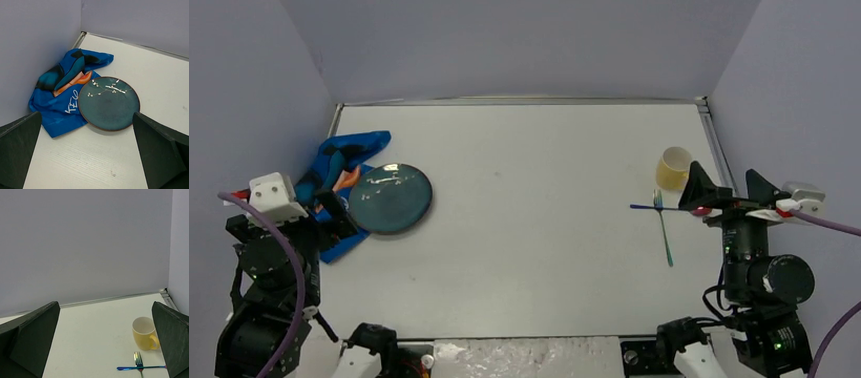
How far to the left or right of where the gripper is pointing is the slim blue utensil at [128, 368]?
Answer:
Right 7.7 cm
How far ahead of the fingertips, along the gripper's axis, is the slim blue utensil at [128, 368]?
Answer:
3.9 cm
